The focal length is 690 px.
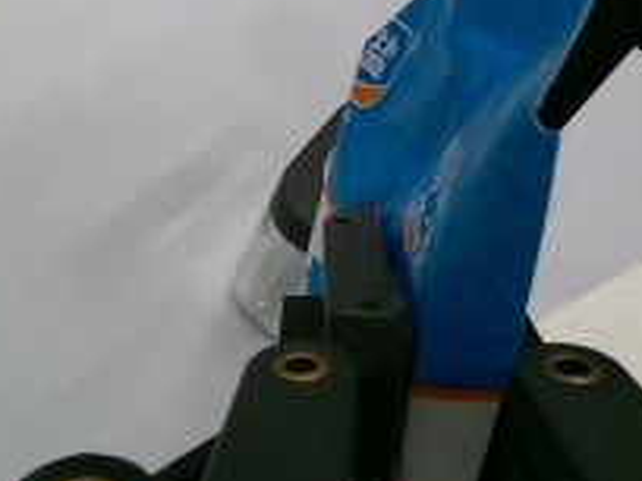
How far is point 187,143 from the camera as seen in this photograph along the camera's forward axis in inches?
13.12

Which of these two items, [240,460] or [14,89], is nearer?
[240,460]

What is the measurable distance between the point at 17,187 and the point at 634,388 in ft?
0.91

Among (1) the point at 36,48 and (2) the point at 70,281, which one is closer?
(2) the point at 70,281

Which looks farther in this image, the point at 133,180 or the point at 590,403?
the point at 133,180

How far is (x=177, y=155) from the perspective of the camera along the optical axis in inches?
12.90

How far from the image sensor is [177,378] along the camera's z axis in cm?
27.1

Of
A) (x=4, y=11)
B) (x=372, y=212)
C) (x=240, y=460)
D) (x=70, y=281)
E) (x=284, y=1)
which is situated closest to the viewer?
(x=240, y=460)

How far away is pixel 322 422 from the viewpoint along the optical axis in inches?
2.58

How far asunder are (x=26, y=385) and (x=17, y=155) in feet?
0.35

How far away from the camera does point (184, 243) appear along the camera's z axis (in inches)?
11.95

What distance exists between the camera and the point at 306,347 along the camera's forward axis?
7.8 centimetres

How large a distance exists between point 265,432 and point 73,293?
0.756ft

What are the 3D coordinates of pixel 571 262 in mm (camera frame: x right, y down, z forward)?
(139, 12, 380)

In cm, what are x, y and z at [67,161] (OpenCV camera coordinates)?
(-11.3, -3.5, 30.5)

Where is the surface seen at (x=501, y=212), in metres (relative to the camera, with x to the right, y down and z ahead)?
(0.018, -0.003, 0.068)

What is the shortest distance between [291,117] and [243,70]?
37 millimetres

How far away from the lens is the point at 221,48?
376mm

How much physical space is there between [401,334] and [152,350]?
209mm

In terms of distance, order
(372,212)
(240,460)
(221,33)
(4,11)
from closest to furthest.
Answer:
(240,460) → (372,212) → (4,11) → (221,33)

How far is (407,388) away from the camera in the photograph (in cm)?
8.0

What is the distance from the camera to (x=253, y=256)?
26.8cm
